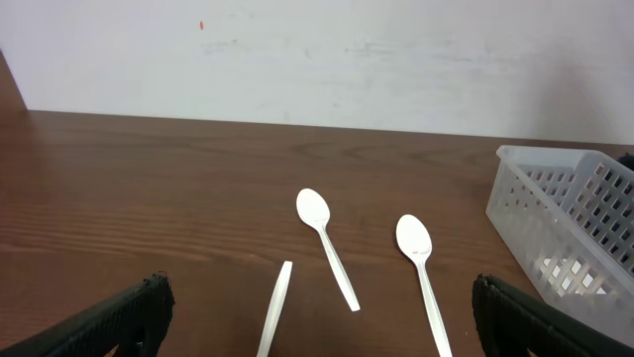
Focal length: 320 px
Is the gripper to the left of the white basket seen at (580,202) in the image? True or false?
True
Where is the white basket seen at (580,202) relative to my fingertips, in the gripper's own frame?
Right by 317 mm / down by 124 mm / forward by 265 mm
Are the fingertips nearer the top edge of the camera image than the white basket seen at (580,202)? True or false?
False
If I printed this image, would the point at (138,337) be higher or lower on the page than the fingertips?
Lower
